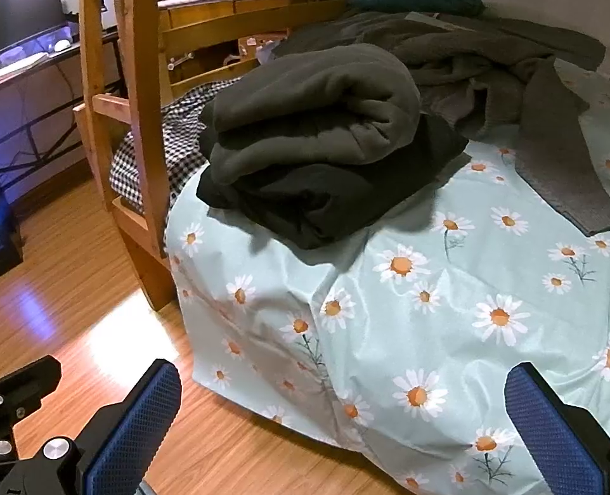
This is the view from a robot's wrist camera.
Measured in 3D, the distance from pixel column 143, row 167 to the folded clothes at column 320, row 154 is 31.6 centimetres.
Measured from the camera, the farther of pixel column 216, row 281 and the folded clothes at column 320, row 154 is pixel column 216, row 281.
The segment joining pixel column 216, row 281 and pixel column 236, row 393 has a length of 28.1 centimetres.
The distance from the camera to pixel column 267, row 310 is 50.5 centimetres.
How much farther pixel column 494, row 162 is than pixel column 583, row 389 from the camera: 31.4 centimetres.
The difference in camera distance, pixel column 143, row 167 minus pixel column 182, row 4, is -87.7 centimetres.
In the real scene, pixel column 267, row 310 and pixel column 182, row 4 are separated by 159.9 centimetres, point to point.
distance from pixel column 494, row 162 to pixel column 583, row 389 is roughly 43.9 centimetres
